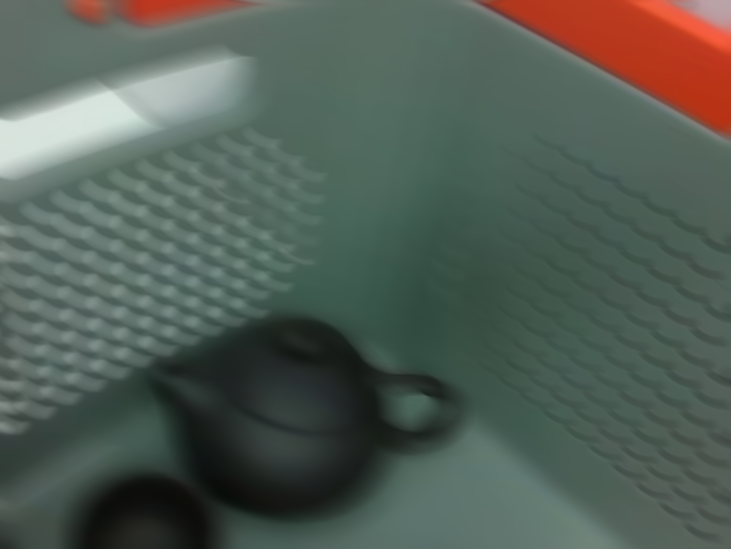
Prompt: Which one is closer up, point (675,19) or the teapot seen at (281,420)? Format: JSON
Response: {"estimate": "point (675,19)"}

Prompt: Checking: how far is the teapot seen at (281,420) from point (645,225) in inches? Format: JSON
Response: {"estimate_in": 5.3}

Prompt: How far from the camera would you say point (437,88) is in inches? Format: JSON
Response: {"estimate_in": 13.6}

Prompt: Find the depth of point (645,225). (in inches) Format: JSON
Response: {"estimate_in": 12.5}

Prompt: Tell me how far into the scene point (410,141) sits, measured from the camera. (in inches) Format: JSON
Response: {"estimate_in": 14.3}

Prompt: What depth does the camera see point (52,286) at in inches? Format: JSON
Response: {"estimate_in": 12.5}

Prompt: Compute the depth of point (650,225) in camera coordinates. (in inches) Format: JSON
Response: {"estimate_in": 12.4}

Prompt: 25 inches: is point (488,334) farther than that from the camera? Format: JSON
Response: {"estimate": false}

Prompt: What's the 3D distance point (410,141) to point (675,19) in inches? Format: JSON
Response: {"estimate_in": 4.2}

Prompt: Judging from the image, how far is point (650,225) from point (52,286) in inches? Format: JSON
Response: {"estimate_in": 7.5}

